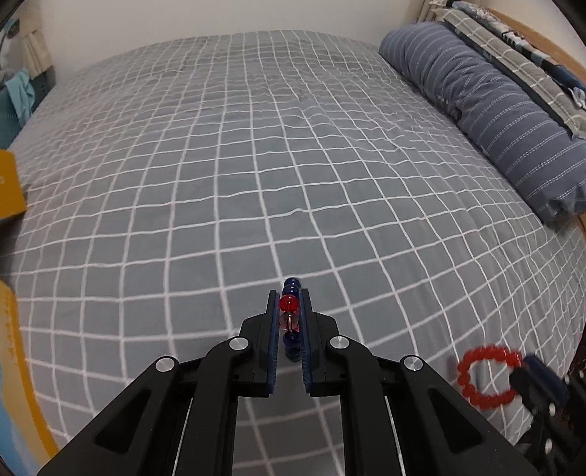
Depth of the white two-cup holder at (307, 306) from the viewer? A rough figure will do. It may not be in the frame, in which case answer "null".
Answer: null
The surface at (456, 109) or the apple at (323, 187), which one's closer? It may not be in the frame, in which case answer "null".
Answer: null
